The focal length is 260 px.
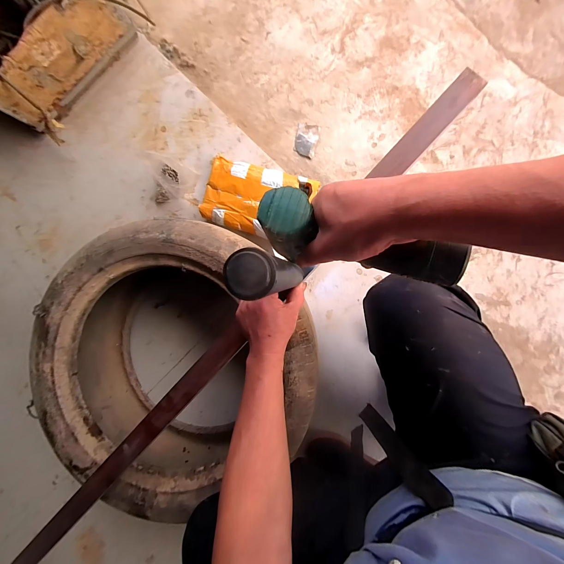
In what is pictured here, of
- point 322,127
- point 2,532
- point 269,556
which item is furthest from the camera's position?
point 2,532

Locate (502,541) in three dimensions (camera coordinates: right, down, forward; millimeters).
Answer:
(181, 212, 215)

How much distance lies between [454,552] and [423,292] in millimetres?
246

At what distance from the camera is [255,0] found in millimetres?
833

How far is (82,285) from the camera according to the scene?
1.770 ft

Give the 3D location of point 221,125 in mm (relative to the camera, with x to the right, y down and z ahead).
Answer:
(-168, -435, 732)

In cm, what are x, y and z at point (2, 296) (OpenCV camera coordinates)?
(-92.1, 4.6, 86.5)

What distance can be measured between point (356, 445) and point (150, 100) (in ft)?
3.348

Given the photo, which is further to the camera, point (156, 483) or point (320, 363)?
point (320, 363)

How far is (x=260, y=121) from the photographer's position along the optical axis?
815 millimetres

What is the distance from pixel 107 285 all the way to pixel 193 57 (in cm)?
77.5

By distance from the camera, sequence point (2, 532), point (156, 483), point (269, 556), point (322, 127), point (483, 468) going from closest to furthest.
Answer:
point (269, 556) → point (483, 468) → point (156, 483) → point (322, 127) → point (2, 532)

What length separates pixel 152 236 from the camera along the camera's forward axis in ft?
1.673

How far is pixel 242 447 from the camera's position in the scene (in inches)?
12.56

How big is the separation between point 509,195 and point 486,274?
75.1 cm

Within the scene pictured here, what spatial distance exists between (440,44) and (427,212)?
0.989m

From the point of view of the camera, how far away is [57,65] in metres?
0.694

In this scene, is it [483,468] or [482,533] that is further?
[483,468]

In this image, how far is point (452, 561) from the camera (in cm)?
19.9

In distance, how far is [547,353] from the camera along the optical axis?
718 mm

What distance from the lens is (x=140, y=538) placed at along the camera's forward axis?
2.672 ft

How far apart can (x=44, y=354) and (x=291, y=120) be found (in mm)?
871

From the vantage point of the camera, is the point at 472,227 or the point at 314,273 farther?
the point at 314,273
